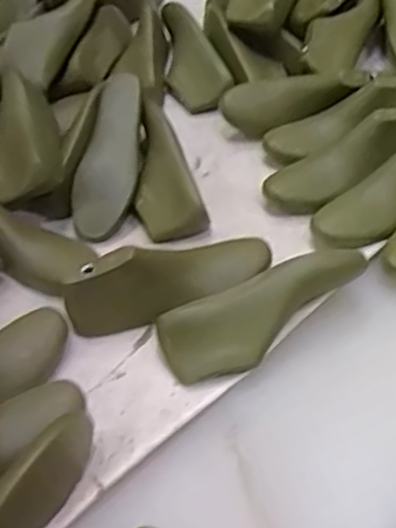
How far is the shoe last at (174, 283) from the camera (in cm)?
74.0
